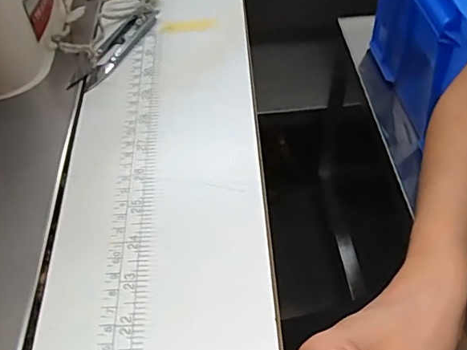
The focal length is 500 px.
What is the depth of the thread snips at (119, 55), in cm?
38.1
